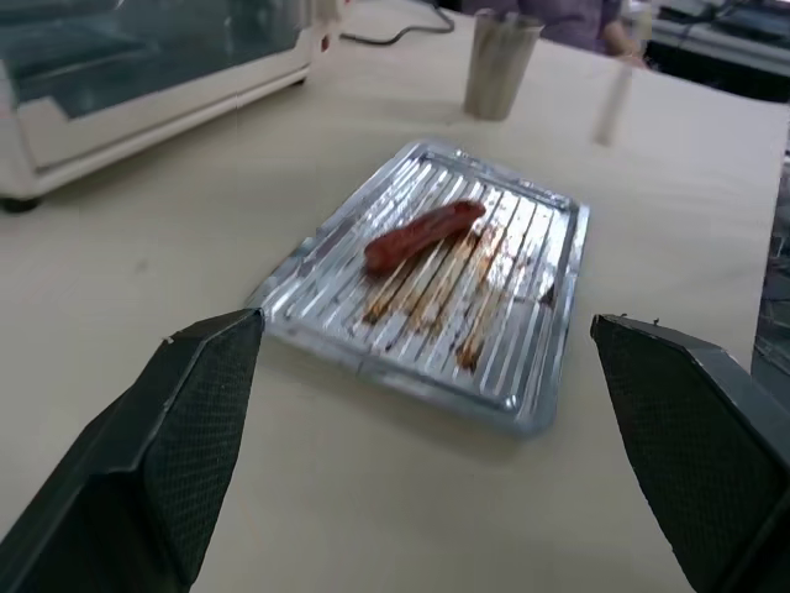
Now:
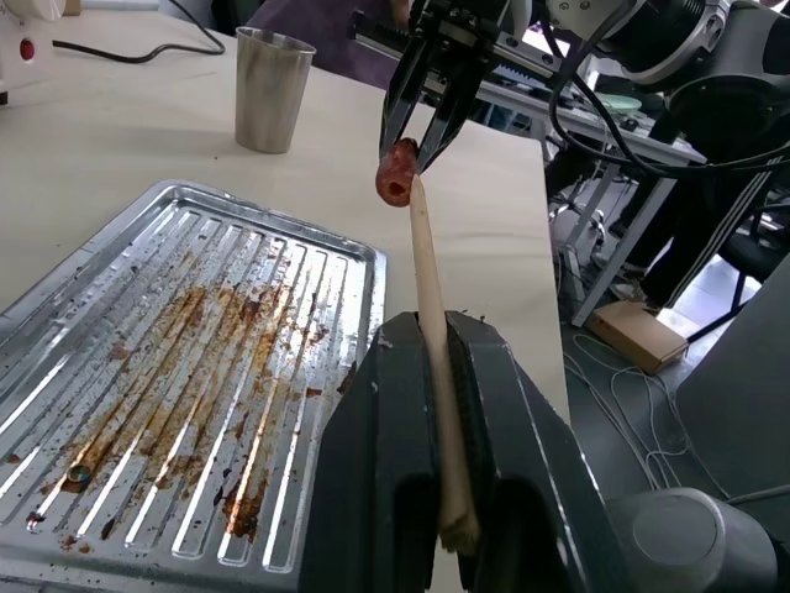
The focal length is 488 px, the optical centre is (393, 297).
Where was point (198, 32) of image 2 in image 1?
[432, 13]
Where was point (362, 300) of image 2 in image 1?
[563, 243]
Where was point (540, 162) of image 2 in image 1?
[781, 128]
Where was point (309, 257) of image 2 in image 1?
[521, 206]
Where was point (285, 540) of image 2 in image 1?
[495, 378]
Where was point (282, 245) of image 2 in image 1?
[500, 194]
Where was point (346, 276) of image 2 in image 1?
[551, 223]
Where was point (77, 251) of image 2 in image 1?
[361, 186]
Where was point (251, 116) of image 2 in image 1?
[479, 88]
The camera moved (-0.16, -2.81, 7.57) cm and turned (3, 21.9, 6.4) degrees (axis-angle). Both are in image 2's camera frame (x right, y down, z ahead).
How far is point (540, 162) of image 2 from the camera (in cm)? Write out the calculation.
In image 1: (781, 128)
Lens distortion: too large to triangulate
Depth by eye ≈ 72.6 cm
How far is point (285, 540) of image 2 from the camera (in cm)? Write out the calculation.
In image 1: (495, 378)
Lens distortion: small
Corrected for the turn = (495, 378) rotated by (-3, -21.9, -6.4) degrees = (316, 402)
Parallax in y = 402 − 540 = -138 px
Pixels from centre = 402 − 297 = 105 px
Depth = (focal length × move down − pixels from centre × move ahead) ÷ parallax = (488 × (-2.81) − 105 × 7.57) ÷ (-138) = (-1371.28 − 794.85) ÷ (-138) = -2166.13 ÷ (-138) = 15.7 cm
